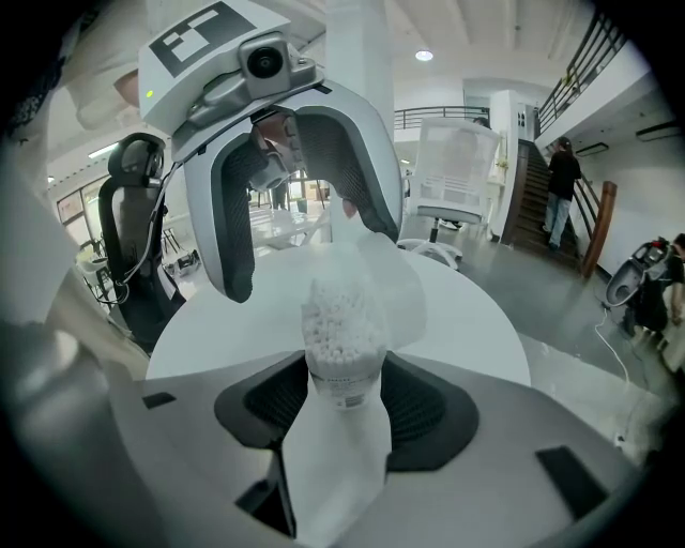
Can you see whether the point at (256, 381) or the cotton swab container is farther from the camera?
Comparing the point at (256, 381) with the cotton swab container, the object at greater depth is the cotton swab container.
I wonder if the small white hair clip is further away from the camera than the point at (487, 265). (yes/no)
I can't see the small white hair clip here.
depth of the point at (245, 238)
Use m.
In camera coordinates, the point at (245, 238) has a depth of 0.090 m.
